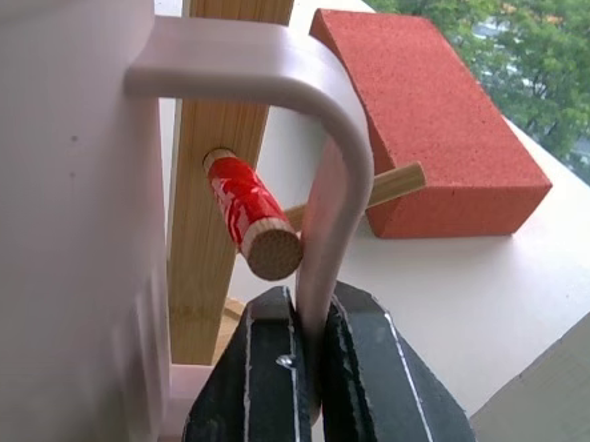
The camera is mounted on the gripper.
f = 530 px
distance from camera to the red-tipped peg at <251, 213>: 8.3 centimetres.
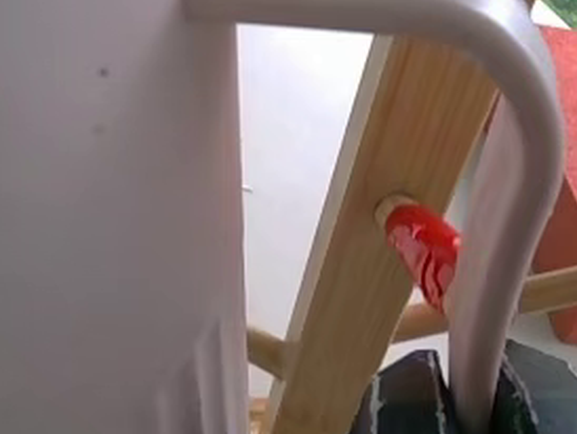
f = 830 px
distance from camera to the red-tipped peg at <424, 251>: 12.8 centimetres.
